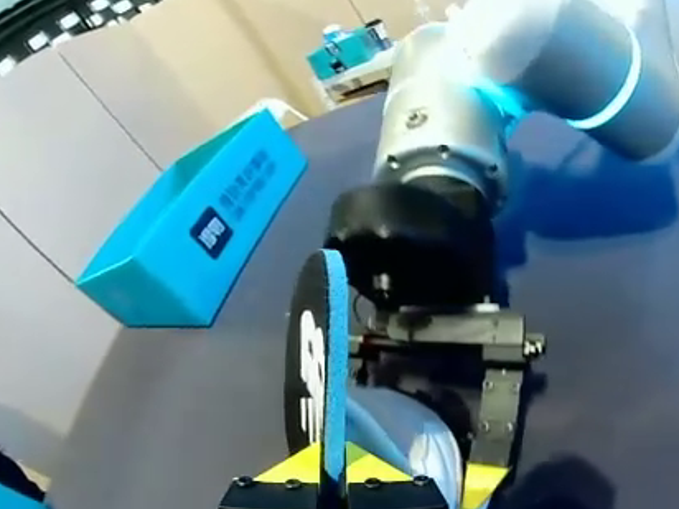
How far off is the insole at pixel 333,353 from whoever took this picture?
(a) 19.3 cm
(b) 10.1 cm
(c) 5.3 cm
(b) 10.1 cm
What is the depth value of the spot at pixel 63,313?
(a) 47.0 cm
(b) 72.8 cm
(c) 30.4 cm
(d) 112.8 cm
(d) 112.8 cm
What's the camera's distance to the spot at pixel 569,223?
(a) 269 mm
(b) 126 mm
(a) 269 mm
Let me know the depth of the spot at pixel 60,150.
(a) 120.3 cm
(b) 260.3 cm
(a) 120.3 cm
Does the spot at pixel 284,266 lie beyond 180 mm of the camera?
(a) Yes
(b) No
(a) Yes
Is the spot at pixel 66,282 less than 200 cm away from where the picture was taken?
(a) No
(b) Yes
(b) Yes
